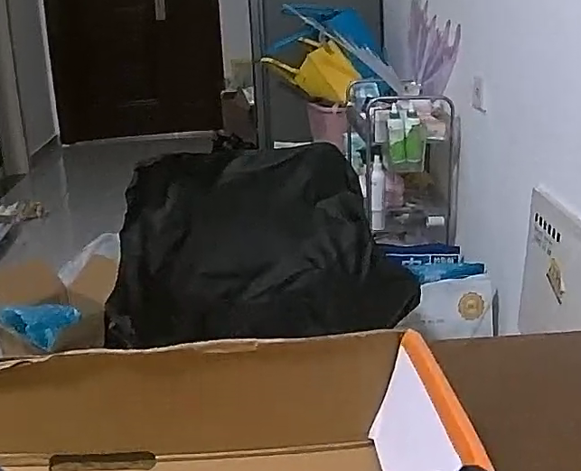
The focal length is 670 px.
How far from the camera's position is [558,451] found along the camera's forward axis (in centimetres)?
33.7

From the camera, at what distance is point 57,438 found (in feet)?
1.08

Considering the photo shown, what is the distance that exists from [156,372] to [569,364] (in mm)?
272

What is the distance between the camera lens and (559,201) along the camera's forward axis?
1230mm

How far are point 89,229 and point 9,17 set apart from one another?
1665 mm

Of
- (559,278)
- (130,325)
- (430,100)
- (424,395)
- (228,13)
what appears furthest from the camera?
(228,13)

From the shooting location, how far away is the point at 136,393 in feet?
1.06

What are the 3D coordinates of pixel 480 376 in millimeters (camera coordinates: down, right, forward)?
(88, 122, 411)

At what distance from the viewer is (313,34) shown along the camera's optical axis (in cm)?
253.4

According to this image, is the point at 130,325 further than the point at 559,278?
No

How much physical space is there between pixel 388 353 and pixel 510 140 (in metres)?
1.26

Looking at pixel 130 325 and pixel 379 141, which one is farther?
pixel 379 141

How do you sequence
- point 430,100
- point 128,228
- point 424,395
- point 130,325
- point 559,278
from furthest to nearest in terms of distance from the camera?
1. point 430,100
2. point 128,228
3. point 559,278
4. point 130,325
5. point 424,395

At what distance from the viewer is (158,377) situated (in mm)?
321

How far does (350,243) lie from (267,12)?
1.66 meters

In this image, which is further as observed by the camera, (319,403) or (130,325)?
(130,325)

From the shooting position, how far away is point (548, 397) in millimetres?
385

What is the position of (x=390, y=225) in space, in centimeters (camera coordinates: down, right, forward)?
(-3.2, 28.4, 190.1)

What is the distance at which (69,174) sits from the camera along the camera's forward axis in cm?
376.1

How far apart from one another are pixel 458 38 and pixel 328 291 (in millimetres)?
890

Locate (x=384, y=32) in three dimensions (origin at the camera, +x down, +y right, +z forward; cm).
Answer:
(-85.0, 39.6, 269.9)

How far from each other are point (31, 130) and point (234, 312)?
10.563 feet

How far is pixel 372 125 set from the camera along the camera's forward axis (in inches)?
71.24
